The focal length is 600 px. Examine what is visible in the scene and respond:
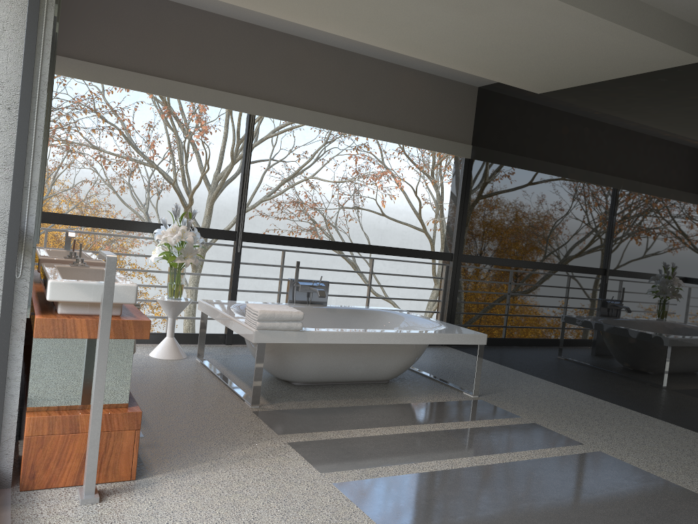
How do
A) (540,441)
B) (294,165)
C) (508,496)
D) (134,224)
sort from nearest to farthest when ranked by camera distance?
1. (508,496)
2. (540,441)
3. (134,224)
4. (294,165)

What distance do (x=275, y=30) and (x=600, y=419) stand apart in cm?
437

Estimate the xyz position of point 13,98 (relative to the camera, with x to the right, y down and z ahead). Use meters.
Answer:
(-1.30, -0.61, 2.34)

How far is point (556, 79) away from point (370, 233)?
11.0 feet

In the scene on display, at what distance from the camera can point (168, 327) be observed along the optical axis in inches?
197

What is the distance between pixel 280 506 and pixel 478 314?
174 inches

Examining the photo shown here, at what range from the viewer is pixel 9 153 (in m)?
2.35

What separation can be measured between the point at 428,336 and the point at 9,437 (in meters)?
2.85

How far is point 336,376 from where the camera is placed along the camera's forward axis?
457 cm

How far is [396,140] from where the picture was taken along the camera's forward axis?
6.42 metres

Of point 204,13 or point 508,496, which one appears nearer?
point 508,496

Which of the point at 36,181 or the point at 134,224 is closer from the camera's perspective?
the point at 36,181

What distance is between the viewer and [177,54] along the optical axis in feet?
17.3

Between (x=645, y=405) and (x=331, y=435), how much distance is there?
9.20 feet

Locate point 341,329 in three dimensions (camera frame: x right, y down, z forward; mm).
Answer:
(-50, 515, 4214)

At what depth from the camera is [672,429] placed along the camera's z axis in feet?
14.7

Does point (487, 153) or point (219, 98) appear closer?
point (219, 98)

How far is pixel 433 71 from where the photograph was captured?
647cm

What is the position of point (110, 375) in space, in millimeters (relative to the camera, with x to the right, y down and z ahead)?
(-1034, 518, 2617)

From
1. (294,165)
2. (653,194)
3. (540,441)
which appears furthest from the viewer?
(294,165)

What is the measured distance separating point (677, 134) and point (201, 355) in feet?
13.8

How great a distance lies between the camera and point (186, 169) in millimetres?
17145

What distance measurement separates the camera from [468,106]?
22.5ft
